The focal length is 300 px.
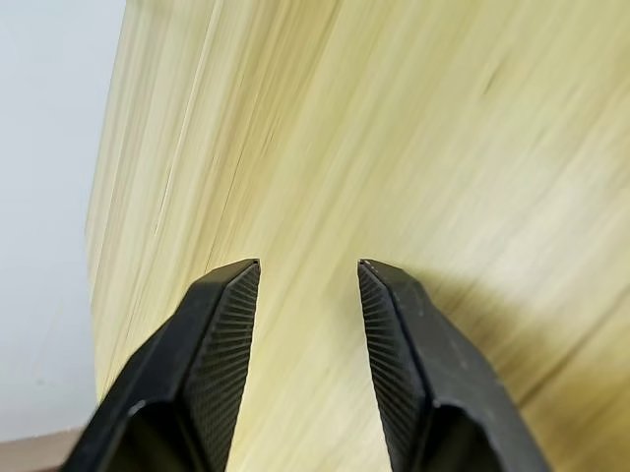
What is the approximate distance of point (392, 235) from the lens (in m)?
0.101

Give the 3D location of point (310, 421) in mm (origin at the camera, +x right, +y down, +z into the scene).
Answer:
(-3, 67, 119)

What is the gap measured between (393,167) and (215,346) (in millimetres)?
78

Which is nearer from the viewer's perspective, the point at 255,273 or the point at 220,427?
the point at 220,427

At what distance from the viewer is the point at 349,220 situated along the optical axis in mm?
114

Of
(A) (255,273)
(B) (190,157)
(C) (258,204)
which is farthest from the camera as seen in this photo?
(B) (190,157)

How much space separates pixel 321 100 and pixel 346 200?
46 mm

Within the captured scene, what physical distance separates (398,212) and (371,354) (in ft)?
0.155

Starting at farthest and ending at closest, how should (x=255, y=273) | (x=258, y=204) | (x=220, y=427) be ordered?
(x=258, y=204)
(x=255, y=273)
(x=220, y=427)

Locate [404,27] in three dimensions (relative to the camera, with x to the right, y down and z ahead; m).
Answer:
(0.029, -0.076, 0.100)

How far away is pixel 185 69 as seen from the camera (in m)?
0.235

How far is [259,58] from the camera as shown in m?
0.159

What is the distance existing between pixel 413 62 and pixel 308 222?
6.8 cm

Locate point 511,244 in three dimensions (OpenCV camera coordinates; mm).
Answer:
(49, -3, 76)

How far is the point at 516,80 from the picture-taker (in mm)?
77

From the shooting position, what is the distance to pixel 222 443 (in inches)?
2.65

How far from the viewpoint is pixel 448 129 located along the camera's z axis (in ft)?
0.291

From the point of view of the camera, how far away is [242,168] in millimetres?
166

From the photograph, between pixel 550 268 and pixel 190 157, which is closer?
pixel 550 268

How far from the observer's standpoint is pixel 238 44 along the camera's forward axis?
6.89 inches

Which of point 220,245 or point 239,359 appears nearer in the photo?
point 239,359

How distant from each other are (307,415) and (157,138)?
276 millimetres

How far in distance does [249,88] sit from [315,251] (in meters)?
0.104
